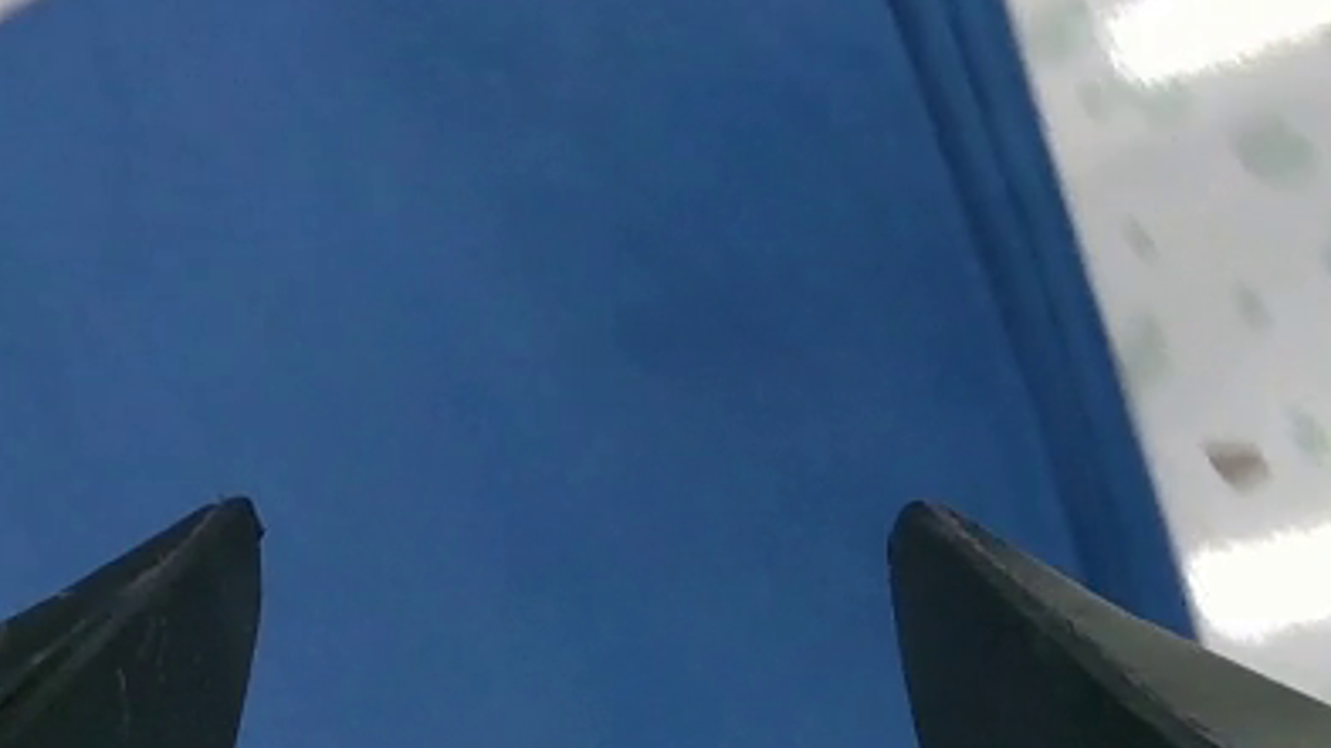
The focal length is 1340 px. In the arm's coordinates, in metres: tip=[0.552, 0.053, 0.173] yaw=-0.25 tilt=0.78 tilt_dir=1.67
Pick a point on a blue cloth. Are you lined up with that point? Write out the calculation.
Blue cloth: pixel (533, 194)
Going straight down, the gripper lands at: (802, 350)
Error right in the picture ≈ -0.061 m
Error up in the picture ≈ 0.033 m
Picture right, in the arm's axes = (cos(yaw), sin(yaw)) = (cos(-0.25), sin(-0.25)) = (0.969, -0.247)
Picture up, in the arm's axes = (-sin(yaw), cos(yaw)) = (0.247, 0.969)
Move = error right × picture right + error up × picture up = -0.061 × (0.969, -0.247) + 0.033 × (0.247, 0.969) = (-0.051, 0.047) m
Target = tip + move = (0.552, 0.053) + (-0.051, 0.047) = (0.501, 0.100) m
Distance to move = √((-0.051)² + 0.047²) = 0.069 m
Lined up (within 0.02 m)? 0.069 ≥ 0.02, so no
